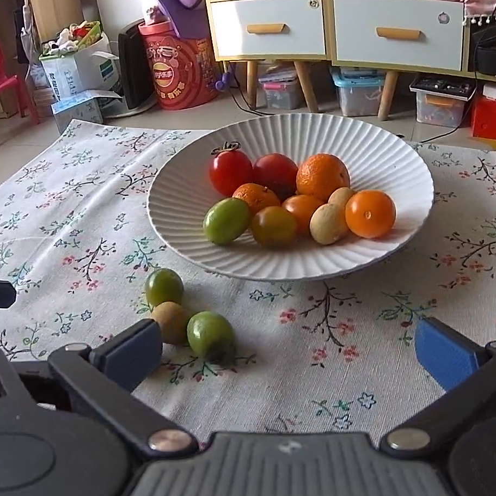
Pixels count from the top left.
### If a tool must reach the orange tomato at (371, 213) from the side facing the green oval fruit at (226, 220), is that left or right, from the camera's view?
Left

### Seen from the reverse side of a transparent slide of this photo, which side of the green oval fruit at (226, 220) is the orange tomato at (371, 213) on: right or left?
Left

